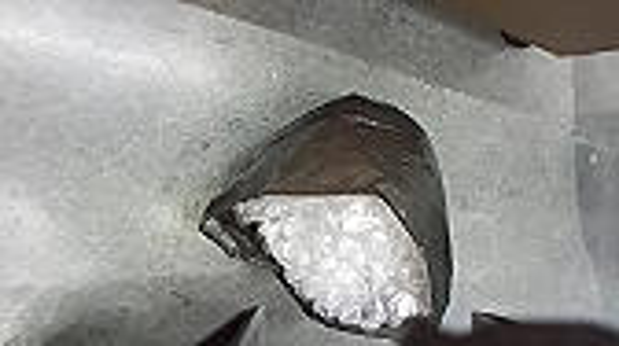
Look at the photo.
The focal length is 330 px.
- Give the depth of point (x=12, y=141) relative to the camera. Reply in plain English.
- Roughly 39.4 cm from the viewpoint.
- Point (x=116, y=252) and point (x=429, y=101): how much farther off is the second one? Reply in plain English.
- Roughly 28.4 cm.
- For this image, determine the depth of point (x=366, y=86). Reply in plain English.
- Roughly 64.8 cm.
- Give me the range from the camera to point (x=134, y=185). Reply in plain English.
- I'd estimate 46.2 cm.
